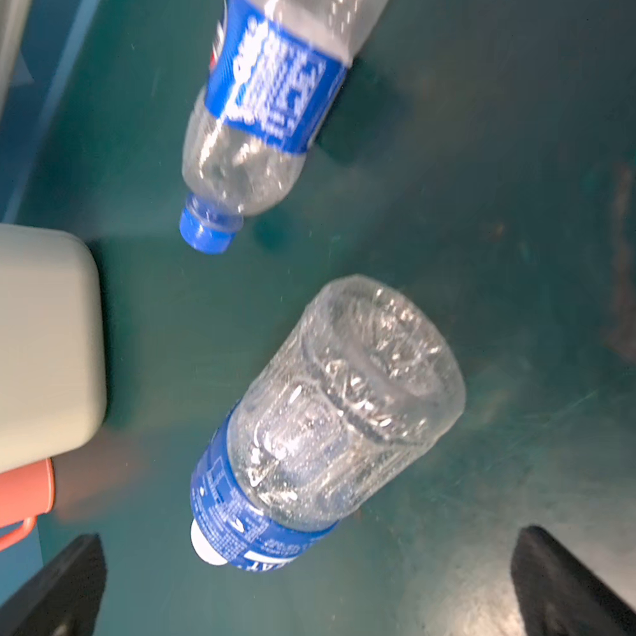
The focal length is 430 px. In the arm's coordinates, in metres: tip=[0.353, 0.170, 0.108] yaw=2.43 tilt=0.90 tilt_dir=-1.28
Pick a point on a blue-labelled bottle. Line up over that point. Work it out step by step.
Blue-labelled bottle: at (354, 397)
Going straight down, the gripper lands at: (479, 445)
Error right in the image: about -0.014 m
Error up in the image: about 0.024 m
Image right, in the arm's axes = (cos(yaw), sin(yaw)) = (cos(2.43), sin(2.43)) = (-0.757, 0.653)
Image up, in the arm's axes = (-sin(yaw), cos(yaw)) = (-0.653, -0.757)
Move = error right * image right + error up * image up = -0.014 * (-0.757, 0.653) + 0.024 * (-0.653, -0.757) = (-0.005, -0.027) m
Goal = tip + move = (0.353, 0.170) + (-0.005, -0.027) = (0.348, 0.143) m
Length of the move = sqrt((-0.005)^2 + (-0.027)^2) = 0.027 m
Lined up before the move (within 0.02 m)? 0.027 >= 0.02, so no
